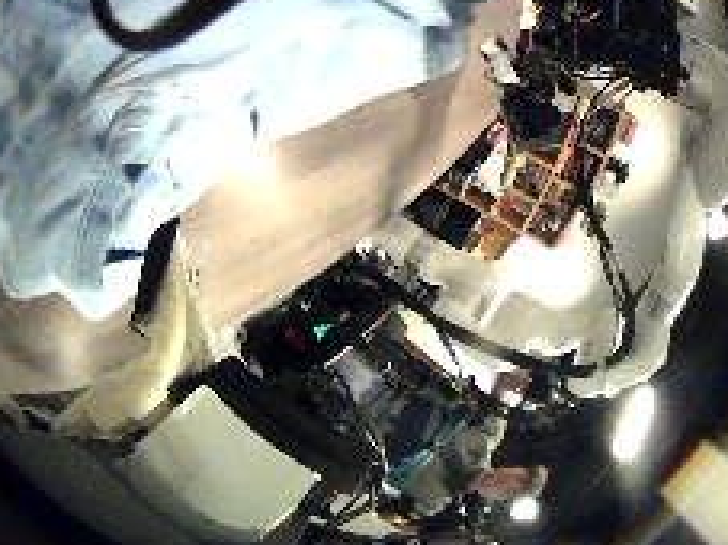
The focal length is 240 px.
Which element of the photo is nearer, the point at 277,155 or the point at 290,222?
the point at 277,155

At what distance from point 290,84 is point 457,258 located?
1.521ft

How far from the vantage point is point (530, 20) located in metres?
0.599

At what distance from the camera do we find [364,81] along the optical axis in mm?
174

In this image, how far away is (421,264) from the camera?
0.528m

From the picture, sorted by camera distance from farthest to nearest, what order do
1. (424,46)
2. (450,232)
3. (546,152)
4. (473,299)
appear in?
(450,232) → (546,152) → (473,299) → (424,46)

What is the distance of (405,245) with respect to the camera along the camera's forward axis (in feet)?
1.786

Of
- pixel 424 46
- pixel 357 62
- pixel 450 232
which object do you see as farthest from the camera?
pixel 450 232

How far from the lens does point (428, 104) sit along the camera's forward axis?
29.5 centimetres

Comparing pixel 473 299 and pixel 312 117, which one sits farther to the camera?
pixel 473 299

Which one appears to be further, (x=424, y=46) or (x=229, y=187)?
(x=424, y=46)

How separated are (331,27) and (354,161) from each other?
0.154m

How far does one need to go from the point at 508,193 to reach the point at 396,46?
2.638 m

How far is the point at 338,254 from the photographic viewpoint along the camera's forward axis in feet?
1.265

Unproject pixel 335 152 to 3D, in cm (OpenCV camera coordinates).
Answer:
(-2.8, -12.1, 22.7)

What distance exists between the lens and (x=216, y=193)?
16.4cm

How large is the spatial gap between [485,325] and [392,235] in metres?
0.272

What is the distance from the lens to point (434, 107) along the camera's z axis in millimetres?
314

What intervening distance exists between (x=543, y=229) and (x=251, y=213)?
2.808 metres

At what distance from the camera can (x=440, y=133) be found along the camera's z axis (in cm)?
38.6

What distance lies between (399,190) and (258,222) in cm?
25.9

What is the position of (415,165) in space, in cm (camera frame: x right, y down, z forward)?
(9.2, -17.4, 38.4)

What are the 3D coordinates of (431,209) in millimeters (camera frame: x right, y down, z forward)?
(662, -566, 2311)
